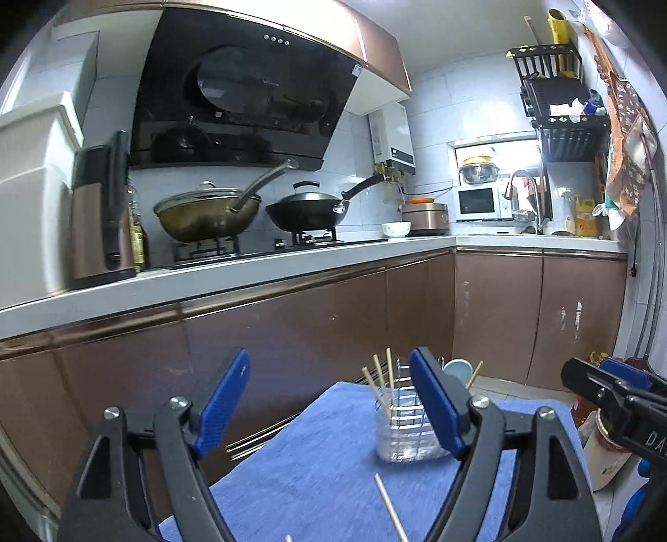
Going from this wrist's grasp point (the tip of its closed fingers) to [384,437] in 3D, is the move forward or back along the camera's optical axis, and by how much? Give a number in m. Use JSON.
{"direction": "forward", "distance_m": 0.212}

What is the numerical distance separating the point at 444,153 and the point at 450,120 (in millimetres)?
273

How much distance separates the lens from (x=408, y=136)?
1.567m

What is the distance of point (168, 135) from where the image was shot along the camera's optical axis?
64.7 cm

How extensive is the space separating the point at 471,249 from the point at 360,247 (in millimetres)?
719

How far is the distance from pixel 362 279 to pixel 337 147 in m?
1.009

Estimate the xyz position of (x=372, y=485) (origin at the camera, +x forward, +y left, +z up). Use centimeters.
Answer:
(29.7, -6.5, -31.6)

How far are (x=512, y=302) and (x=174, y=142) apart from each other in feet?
4.981

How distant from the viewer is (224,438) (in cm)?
42.2

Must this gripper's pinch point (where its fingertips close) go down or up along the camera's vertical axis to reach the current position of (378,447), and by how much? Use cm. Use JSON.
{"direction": "down", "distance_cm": 24.2}

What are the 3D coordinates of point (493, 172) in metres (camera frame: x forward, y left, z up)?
(1.307, -1.062, 0.702)

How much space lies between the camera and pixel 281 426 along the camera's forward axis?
1.691 ft

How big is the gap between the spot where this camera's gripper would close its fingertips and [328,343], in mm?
487

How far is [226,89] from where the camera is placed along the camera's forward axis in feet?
1.886

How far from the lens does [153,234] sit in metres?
0.759

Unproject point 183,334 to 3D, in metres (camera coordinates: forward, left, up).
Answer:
(0.375, 0.249, -0.091)

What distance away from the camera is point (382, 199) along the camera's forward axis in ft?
5.306

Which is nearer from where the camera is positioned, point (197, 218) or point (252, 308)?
point (252, 308)

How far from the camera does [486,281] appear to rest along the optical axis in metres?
1.029

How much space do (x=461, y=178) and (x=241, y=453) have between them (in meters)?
1.887

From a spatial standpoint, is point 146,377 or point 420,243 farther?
point 420,243

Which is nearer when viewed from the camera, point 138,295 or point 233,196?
point 138,295

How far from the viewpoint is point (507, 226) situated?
1307 millimetres

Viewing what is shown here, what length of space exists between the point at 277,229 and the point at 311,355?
0.705m

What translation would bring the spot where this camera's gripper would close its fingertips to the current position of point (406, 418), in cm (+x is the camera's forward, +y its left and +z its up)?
(20.1, -11.4, -17.1)

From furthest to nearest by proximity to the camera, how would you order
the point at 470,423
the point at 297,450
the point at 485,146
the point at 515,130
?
1. the point at 485,146
2. the point at 515,130
3. the point at 297,450
4. the point at 470,423

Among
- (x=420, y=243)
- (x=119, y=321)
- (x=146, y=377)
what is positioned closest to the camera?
(x=119, y=321)
